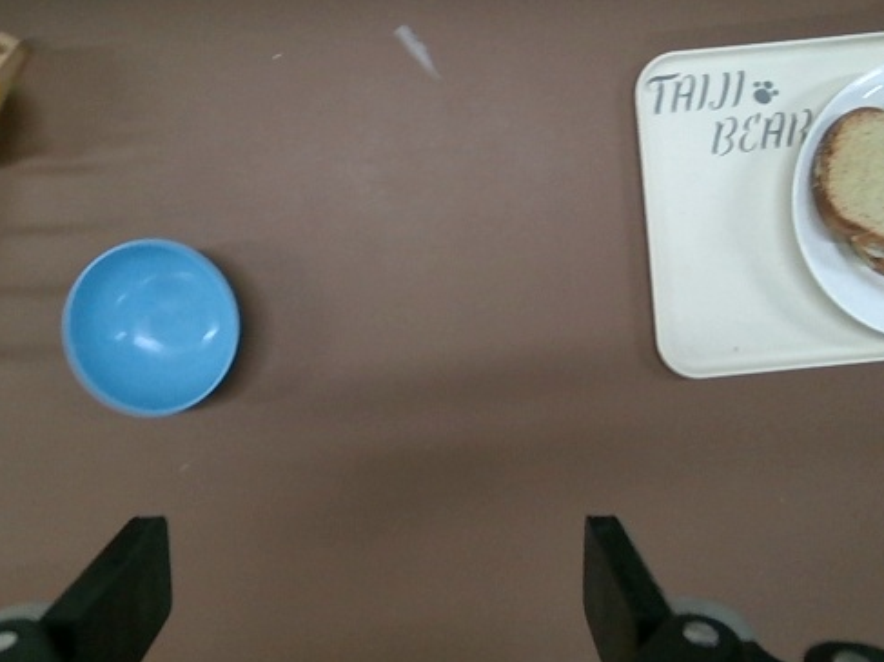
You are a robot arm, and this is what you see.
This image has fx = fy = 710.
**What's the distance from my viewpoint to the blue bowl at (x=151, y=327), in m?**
0.573 metres.

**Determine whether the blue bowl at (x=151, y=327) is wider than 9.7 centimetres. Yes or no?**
Yes.

